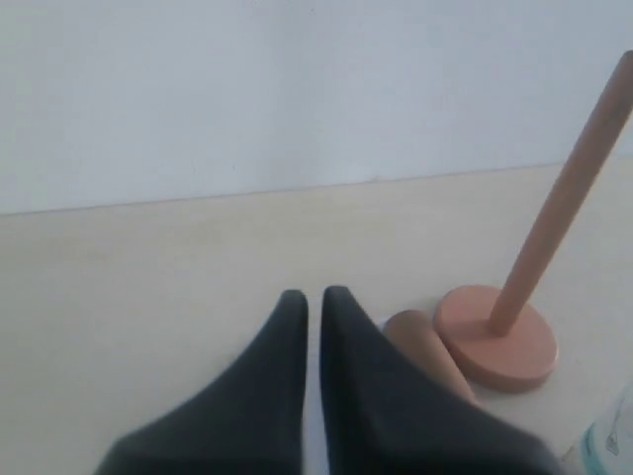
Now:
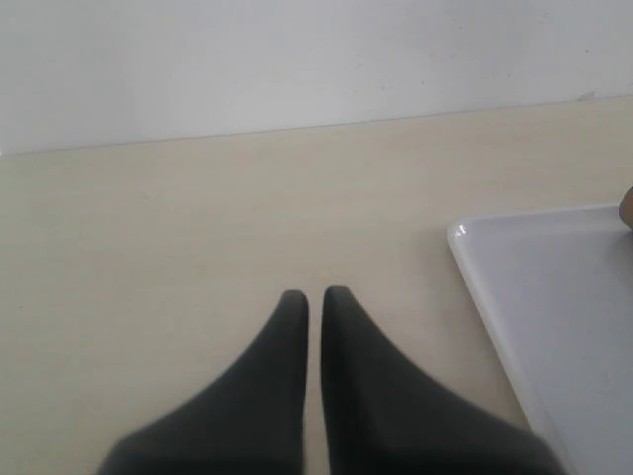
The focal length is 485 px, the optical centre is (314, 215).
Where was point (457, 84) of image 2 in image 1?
[264, 169]
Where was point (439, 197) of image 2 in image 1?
[242, 305]
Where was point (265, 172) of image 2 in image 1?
[63, 273]
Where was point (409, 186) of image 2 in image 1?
[215, 292]
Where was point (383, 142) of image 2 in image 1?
[193, 228]
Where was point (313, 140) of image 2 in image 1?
[119, 223]
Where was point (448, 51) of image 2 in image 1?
[255, 143]
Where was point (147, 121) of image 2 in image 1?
out of view
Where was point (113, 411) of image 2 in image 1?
out of view
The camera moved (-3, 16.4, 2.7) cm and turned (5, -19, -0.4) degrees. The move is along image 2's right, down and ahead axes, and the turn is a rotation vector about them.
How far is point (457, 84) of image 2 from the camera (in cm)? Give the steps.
In image 1: (264, 169)
Lens distortion: small
With the camera's turn undone = (264, 169) rotated by (-5, 19, 0.4) degrees = (427, 212)
Parallax in y = 212 − 84 = 128 px
Pixels from centre = 212 − 215 = -3 px
Depth = (focal length × move down − pixels from centre × move ahead) ÷ parallax = (485 × 16.4 − (-3) × 2.7) ÷ 128 = (7954 − (-8.1)) ÷ 128 = 7962.1 ÷ 128 = 62.2 cm
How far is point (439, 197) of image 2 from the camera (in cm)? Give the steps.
In image 1: (242, 305)
Lens distortion: small
With the camera's turn undone = (242, 305) rotated by (-5, 19, 0.4) degrees = (404, 351)
Parallax in y = 351 − 197 = 154 px
Pixels from centre = 351 − 215 = 136 px
Depth = (focal length × move down − pixels from centre × move ahead) ÷ parallax = (485 × 16.4 − 136 × 2.7) ÷ 154 = (7954 − 367.2) ÷ 154 = 7586.8 ÷ 154 = 49.3 cm
